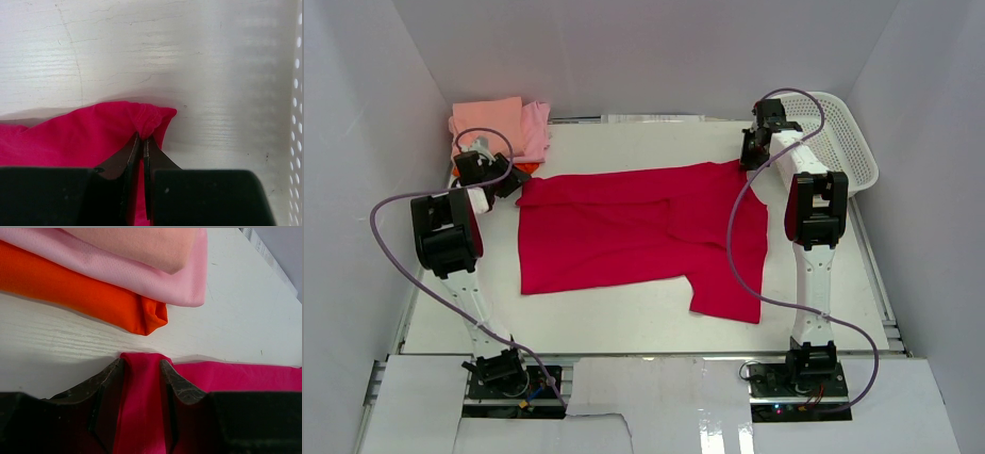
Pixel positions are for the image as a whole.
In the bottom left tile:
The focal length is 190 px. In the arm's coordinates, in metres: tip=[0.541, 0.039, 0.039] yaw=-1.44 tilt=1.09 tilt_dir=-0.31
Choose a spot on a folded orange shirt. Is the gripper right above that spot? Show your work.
Folded orange shirt: at (85, 298)
Going straight down, the gripper lands at: (135, 363)
Error right in the picture ≈ -0.048 m
Error up in the picture ≈ 0.043 m
Picture right, in the arm's axes = (cos(yaw), sin(yaw)) = (cos(-1.44), sin(-1.44)) = (0.130, -0.991)
Picture up, in the arm's axes = (-sin(yaw), cos(yaw)) = (0.991, 0.130)
Move = error right × picture right + error up × picture up = -0.048 × (0.130, -0.991) + 0.043 × (0.991, 0.130) = (0.036, 0.053) m
Goal = tip + move = (0.541, 0.039) + (0.036, 0.053) = (0.577, 0.092) m
Distance to move = √(0.036² + 0.053²) = 0.064 m
Lined up (within 0.02 m)? 0.064 ≥ 0.02, so no
